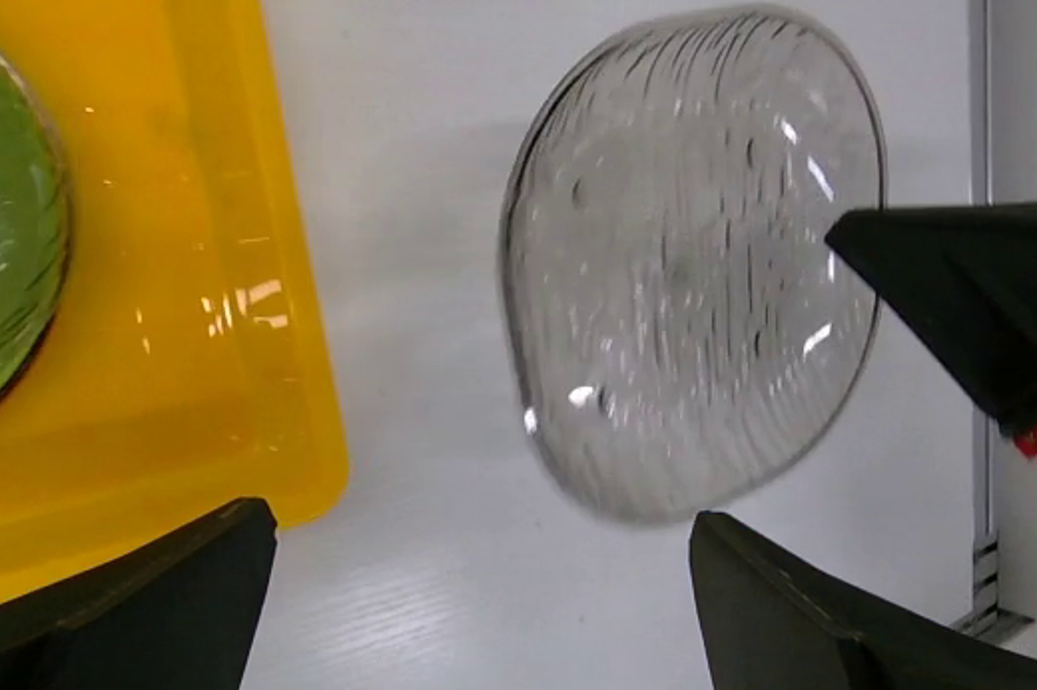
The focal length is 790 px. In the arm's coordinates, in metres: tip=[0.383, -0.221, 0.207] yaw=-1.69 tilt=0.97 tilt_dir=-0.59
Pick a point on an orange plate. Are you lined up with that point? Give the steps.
Orange plate: at (174, 395)
Spot straight below the gripper: (227, 449)
Error right in the image ≈ -0.020 m
Error up in the image ≈ 0.021 m
Image right, in the arm's axes = (cos(yaw), sin(yaw)) = (cos(-1.69), sin(-1.69)) = (-0.119, -0.993)
Image up, in the arm's axes = (-sin(yaw), cos(yaw)) = (0.993, -0.119)
Move = error right × image right + error up × image up = -0.020 × (-0.119, -0.993) + 0.021 × (0.993, -0.119) = (0.023, 0.017) m
New position = tip + move = (0.383, -0.221) + (0.023, 0.017) = (0.406, -0.204) m
Length of the move = √(0.023² + 0.017²) = 0.029 m
Lined up (within 0.02 m)? 0.029 ≥ 0.02, so no
